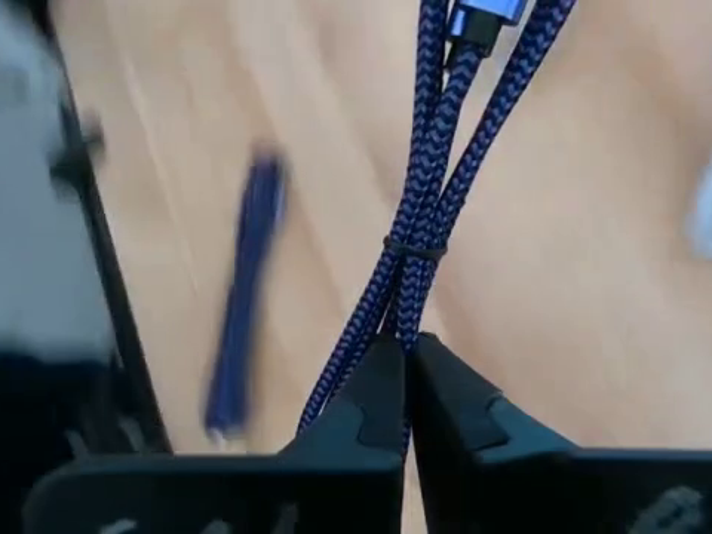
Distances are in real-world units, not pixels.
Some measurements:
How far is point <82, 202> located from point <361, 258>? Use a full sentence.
Measured point to point, point <82, 202> and point <361, 258> are 238mm apart.
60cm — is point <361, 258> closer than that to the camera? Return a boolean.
True
